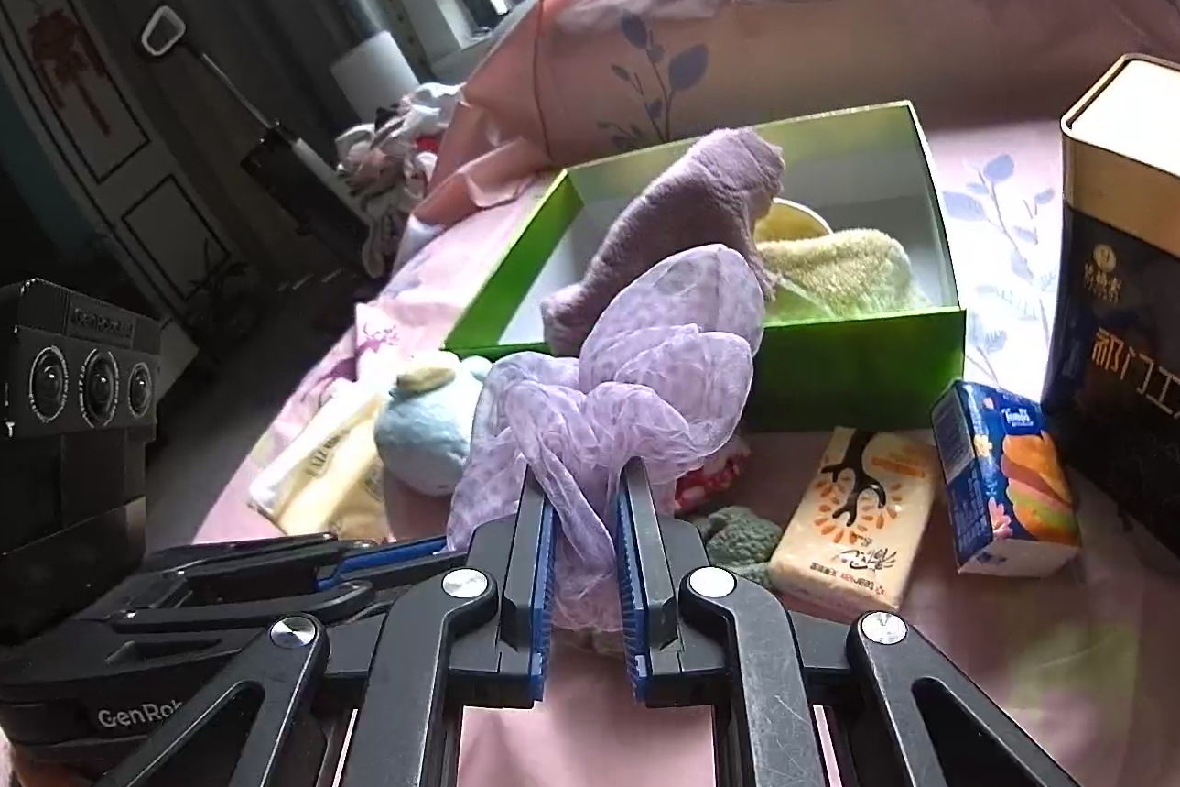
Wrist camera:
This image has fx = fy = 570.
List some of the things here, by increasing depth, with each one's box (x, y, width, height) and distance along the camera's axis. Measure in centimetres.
- blue tissue pack: [932, 380, 148, 197], 13.8 cm
- yellow tissue pack: [769, 427, 170, 194], 17.7 cm
- dark green plush toy: [689, 506, 93, 82], 20.4 cm
- light blue plush toy: [374, 351, 118, 146], 23.9 cm
- purple towel: [542, 128, 242, 227], 24.5 cm
- yellow towel: [758, 229, 170, 89], 25.2 cm
- yellow tissue pack: [249, 383, 139, 158], 30.2 cm
- green box: [445, 102, 520, 330], 33.6 cm

